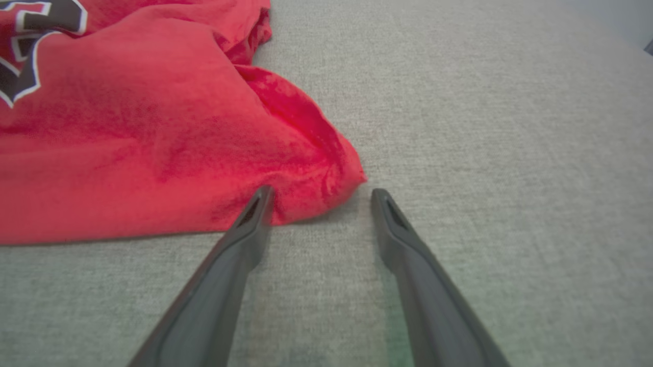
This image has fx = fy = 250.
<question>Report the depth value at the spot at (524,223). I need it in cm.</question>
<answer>Roughly 9.8 centimetres</answer>
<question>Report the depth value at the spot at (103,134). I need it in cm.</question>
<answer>Roughly 11.5 centimetres</answer>
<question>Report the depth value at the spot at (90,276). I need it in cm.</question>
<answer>Roughly 9.0 centimetres</answer>
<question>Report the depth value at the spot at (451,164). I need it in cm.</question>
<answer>Roughly 11.5 centimetres</answer>
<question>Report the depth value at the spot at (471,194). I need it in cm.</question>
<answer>Roughly 10.6 centimetres</answer>
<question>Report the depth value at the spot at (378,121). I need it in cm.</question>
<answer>Roughly 13.0 centimetres</answer>
